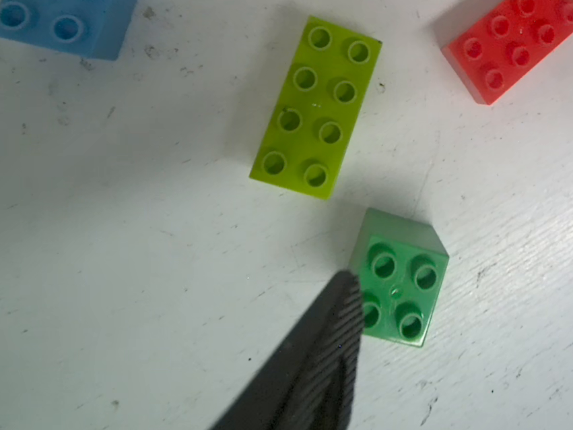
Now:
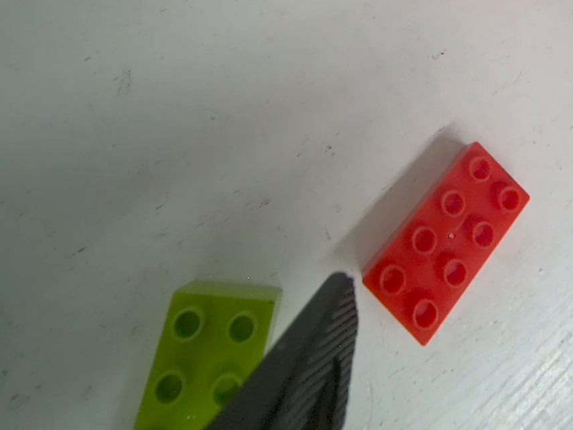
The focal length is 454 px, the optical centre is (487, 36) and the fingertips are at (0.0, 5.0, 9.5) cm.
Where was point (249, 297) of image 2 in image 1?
[363, 35]
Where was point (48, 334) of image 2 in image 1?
[207, 31]
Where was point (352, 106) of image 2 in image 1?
out of view
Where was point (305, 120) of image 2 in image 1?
out of view
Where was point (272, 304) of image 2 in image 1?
[381, 43]
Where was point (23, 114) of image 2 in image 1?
out of view
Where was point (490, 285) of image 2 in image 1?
[540, 83]
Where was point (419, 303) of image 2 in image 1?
[490, 72]
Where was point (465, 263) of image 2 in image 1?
[530, 52]
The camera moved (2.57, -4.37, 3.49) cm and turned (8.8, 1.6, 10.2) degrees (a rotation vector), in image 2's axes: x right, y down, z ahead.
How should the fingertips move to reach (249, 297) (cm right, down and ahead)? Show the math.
In image 1: (363, 35)
Lens distortion: small, but non-square pixels can throw off triangulation
Depth by eye ≈ 15.1 cm
Right of the camera ≈ -7.9 cm
Down from the camera ≈ 8.1 cm
Offset = (right, down, depth) - fingertips = (-7.9, 8.1, 15.1) - (0.0, 5.0, 9.5) = (-7.9, 3.1, 5.6) cm
Would the fingertips close on that exact spot? no
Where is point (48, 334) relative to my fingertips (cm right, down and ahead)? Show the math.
In image 1: (207, 31)
Lens distortion: small, but non-square pixels can throw off triangulation
Depth by eye ≈ 14.8 cm
Right of the camera ≈ -14.4 cm
Down from the camera ≈ 9.1 cm
Offset = (right, down, depth) - fingertips = (-14.4, 9.1, 14.8) - (0.0, 5.0, 9.5) = (-14.4, 4.1, 5.3) cm
Would the fingertips close on that exact spot? no
